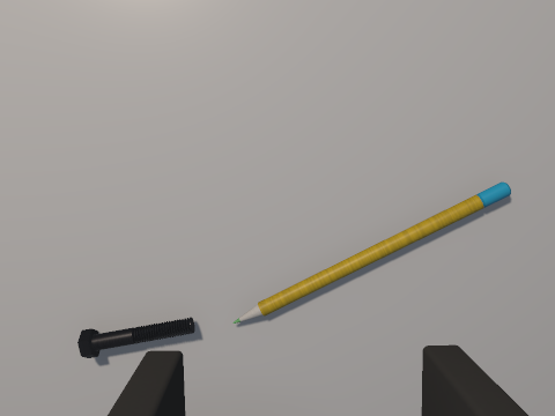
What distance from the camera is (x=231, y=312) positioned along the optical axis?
23.5 centimetres

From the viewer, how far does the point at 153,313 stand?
0.771 feet

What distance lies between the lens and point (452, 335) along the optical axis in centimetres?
23.5

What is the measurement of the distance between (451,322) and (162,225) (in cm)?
14.9

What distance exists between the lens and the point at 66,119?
226mm

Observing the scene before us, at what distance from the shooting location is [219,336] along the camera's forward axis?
0.236 metres

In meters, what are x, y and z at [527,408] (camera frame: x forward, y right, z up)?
(0.238, 0.124, -0.099)

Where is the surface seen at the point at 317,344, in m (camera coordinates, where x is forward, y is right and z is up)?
(0.236, 0.020, -0.068)

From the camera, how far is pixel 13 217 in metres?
0.231

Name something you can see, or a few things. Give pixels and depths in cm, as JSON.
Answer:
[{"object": "bolt", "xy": [131, 335], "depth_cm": 22.6}, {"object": "pen", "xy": [378, 251], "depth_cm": 22.4}]

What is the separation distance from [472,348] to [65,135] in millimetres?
223

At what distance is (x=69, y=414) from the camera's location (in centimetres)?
24.1

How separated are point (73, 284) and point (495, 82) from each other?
0.224 metres

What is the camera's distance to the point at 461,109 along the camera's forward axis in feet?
0.735

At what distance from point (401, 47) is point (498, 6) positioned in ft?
0.155
